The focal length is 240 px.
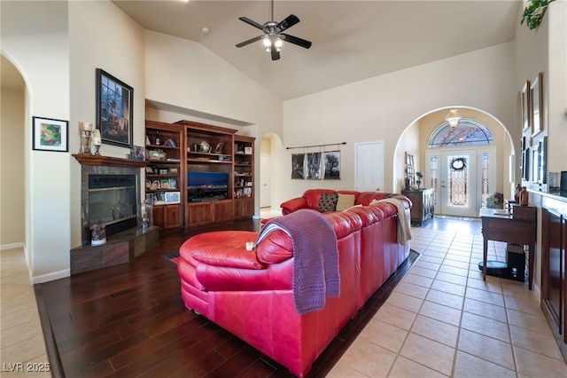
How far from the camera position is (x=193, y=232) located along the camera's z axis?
17.3 ft

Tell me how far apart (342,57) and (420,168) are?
4.78 m

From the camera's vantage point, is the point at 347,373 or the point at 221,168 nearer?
the point at 347,373

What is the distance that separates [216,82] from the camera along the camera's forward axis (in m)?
5.95

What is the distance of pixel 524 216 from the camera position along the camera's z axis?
2.54m

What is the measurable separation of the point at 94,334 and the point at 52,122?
2.56 meters

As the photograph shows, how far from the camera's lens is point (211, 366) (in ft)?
5.12

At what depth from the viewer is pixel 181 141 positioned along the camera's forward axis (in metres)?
5.43

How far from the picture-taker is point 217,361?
1.60m

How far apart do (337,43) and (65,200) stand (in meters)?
5.37

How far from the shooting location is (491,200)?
5.86 metres

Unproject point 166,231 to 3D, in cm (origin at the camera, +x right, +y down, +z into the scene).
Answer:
(-257, 92, 520)

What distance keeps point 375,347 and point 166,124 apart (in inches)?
212

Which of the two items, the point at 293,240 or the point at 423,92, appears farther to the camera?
the point at 423,92

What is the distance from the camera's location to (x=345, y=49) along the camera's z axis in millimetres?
5113

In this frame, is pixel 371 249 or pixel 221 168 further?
pixel 221 168

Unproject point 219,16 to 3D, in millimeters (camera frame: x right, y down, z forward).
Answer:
(-1234, -3309, 4551)

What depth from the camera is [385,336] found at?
1.85 m

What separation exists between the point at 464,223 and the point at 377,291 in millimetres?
5302

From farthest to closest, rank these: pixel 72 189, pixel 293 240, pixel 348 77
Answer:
pixel 348 77 → pixel 72 189 → pixel 293 240

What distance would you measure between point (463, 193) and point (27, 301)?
31.9 feet

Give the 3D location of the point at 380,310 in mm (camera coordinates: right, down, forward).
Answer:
(915, 1140, 2234)

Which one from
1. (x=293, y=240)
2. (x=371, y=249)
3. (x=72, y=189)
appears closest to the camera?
(x=293, y=240)
